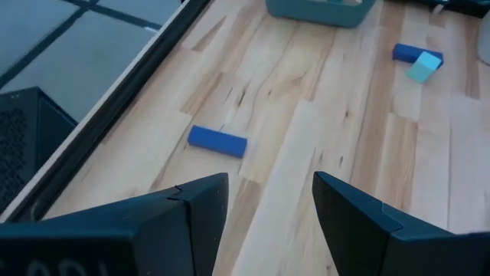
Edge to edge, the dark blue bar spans 28 mm.
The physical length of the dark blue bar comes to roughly 77 mm.
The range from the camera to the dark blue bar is 324 mm.
